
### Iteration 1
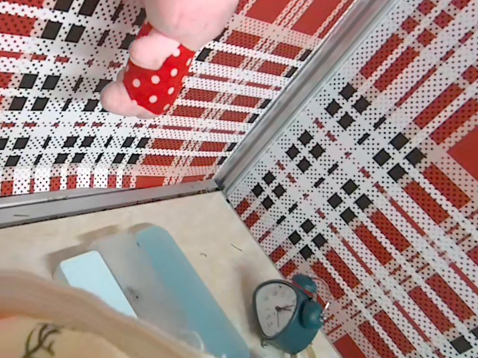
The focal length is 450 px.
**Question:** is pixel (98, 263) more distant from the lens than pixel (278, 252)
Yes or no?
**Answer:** No

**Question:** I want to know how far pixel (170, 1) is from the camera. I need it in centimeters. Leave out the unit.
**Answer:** 38.6

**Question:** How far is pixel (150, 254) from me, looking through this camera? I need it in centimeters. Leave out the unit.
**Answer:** 63.1


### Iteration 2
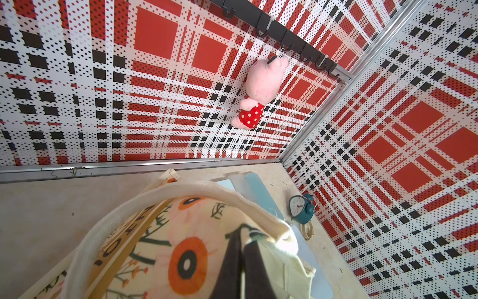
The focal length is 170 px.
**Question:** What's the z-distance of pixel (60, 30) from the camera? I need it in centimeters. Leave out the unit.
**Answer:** 26.7

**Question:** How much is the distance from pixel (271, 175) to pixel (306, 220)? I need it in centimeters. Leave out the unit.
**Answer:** 22.3

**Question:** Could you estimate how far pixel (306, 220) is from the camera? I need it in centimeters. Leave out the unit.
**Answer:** 60.8

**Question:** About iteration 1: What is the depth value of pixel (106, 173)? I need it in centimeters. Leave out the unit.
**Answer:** 70.7

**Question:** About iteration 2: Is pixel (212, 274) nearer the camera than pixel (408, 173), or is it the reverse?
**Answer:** pixel (212, 274)

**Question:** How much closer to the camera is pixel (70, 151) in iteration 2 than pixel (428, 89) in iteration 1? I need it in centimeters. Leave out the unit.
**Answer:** 35.2

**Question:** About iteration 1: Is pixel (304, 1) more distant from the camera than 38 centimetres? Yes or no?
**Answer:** Yes

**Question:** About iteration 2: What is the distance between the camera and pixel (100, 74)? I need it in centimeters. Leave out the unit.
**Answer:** 33.3

